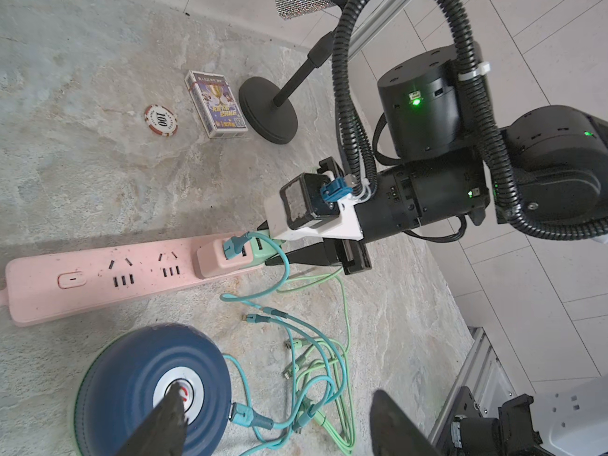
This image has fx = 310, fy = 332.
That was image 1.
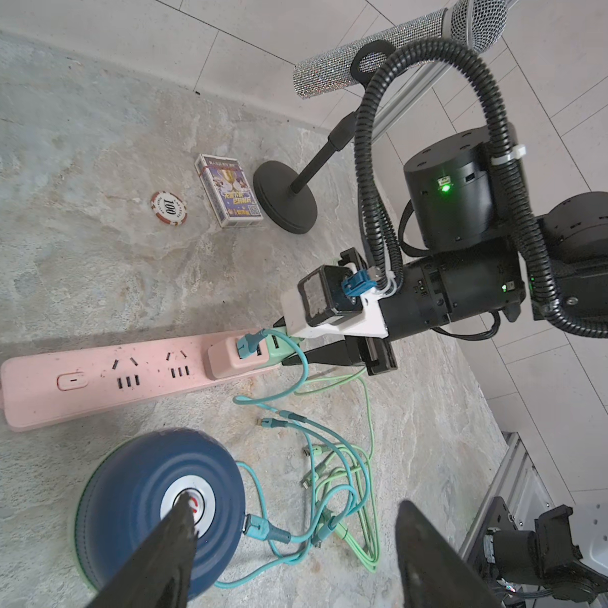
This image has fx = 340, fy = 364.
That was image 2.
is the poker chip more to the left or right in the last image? Left
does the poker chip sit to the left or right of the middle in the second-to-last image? Left
